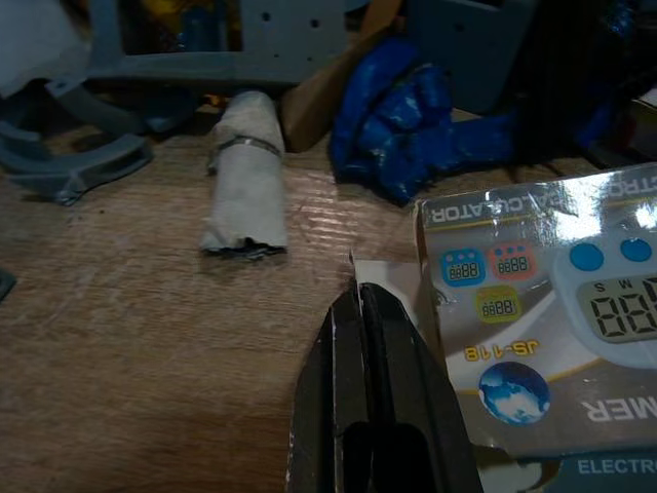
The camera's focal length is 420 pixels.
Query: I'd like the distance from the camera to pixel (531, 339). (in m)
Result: Approx. 0.107 metres
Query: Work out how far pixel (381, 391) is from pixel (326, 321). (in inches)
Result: Approx. 0.8 inches
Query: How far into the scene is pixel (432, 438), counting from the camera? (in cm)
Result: Approx. 6.5 centimetres
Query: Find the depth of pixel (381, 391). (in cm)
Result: Approx. 7.1 centimetres
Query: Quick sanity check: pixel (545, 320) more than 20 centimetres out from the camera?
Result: No
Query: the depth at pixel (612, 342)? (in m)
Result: Approx. 0.106 metres
